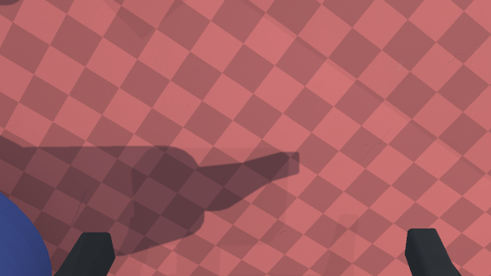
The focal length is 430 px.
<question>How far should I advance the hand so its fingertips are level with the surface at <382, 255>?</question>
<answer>It's 0.049 meters.</answer>
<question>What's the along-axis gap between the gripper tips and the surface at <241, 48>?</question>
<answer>Roughly 0.049 meters ahead of the tips.</answer>
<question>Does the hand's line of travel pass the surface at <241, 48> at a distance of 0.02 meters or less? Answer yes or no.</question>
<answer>no</answer>
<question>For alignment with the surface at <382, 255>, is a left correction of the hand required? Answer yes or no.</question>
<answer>no</answer>
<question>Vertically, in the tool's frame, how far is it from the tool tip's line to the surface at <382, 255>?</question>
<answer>Move 0.049 meters down.</answer>
